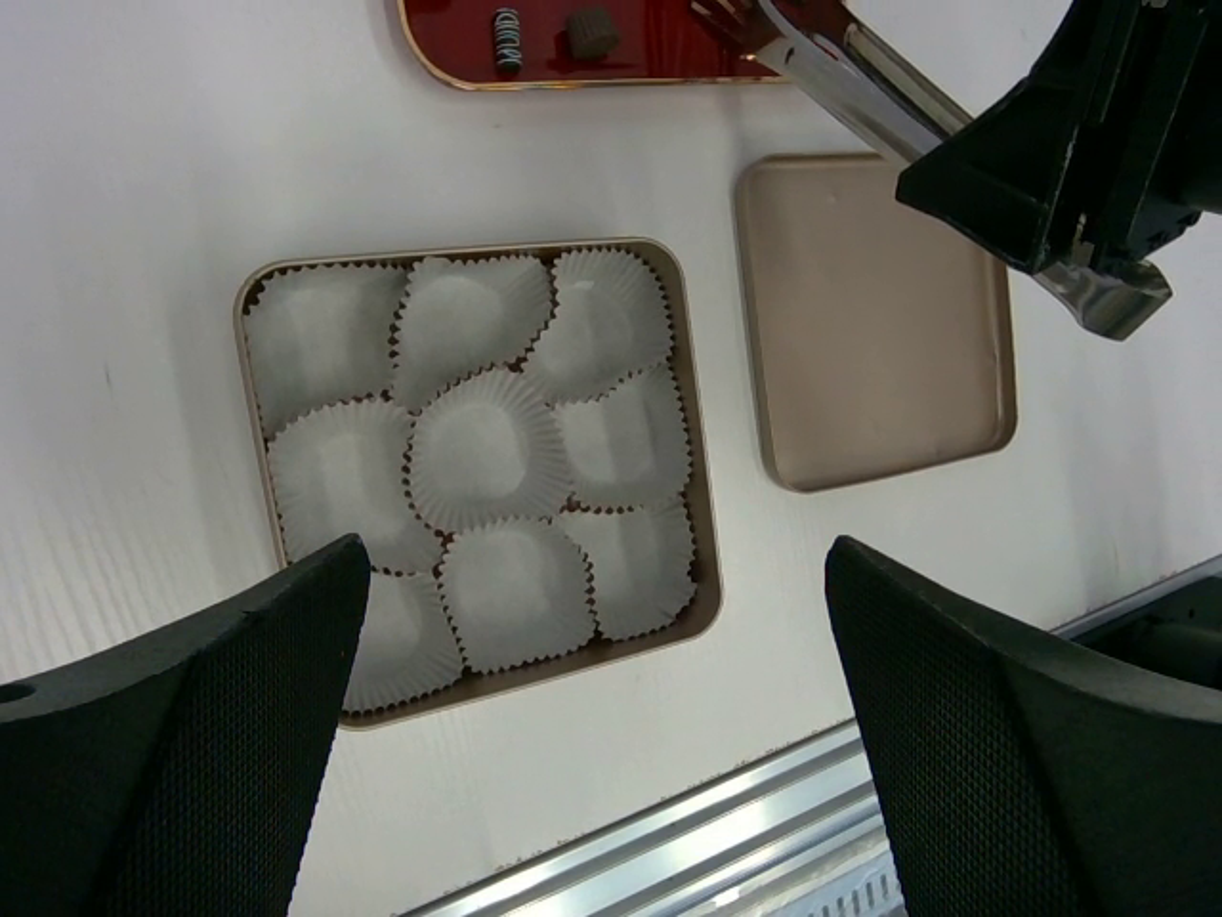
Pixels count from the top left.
Is the paper cup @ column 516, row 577 too wide relative to a 3.2 centimetres gripper opening?
a: Yes
b: No
a

To drag the paper cup across to the red tray @ column 663, row 42, does it go up or down in the image?
a: up
b: down
a

